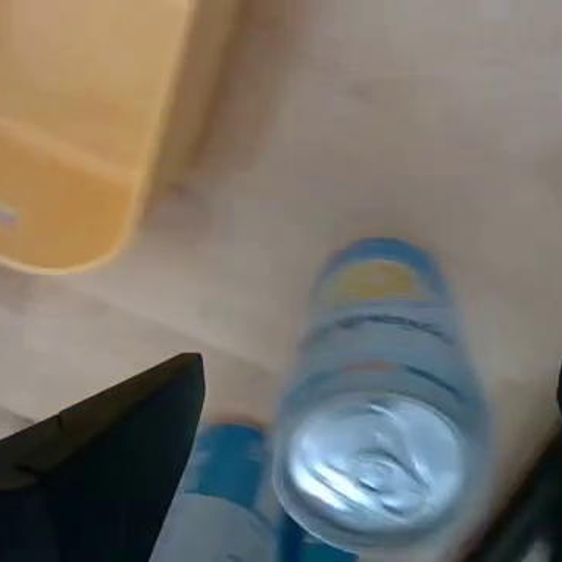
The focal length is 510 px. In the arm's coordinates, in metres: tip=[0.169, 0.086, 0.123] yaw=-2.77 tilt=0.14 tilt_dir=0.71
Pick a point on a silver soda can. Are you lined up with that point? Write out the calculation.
Silver soda can: at (381, 437)
Going straight down, the gripper lands at: (397, 210)
Offset right in the image: about 0.000 m
Offset up in the image: about -0.025 m
Image right, in the arm's axes = (cos(yaw), sin(yaw)) = (cos(-2.77), sin(-2.77)) = (-0.932, -0.363)
Image up, in the arm's axes = (-sin(yaw), cos(yaw)) = (0.363, -0.932)
Move = offset right * image right + offset up * image up = 0.000 * (-0.932, -0.363) + (-0.025) * (0.363, -0.932) = (-0.009, 0.023) m
Goal = tip + move = (0.169, 0.086) + (-0.009, 0.023) = (0.160, 0.109) m
Distance to move = sqrt((-0.009)^2 + 0.023^2) = 0.025 m
Lined up (within 0.02 m)? 0.025 >= 0.02, so no
